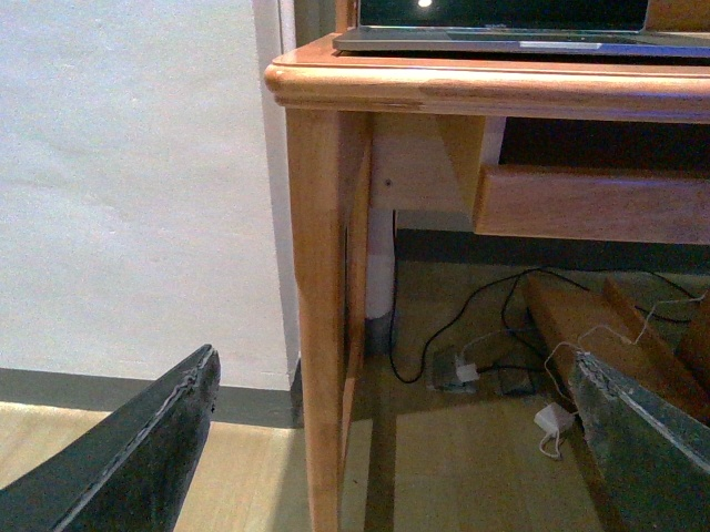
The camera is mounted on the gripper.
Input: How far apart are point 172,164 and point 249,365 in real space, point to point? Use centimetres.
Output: about 38.8 cm
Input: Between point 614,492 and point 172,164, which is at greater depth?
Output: point 172,164
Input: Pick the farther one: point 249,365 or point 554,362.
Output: point 554,362
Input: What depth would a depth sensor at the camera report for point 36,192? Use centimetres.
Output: about 66.7 cm
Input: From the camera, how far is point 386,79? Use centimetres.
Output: about 26.3 cm
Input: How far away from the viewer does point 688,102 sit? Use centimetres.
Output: about 25.3 cm
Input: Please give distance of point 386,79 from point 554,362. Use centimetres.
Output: about 101.6 cm
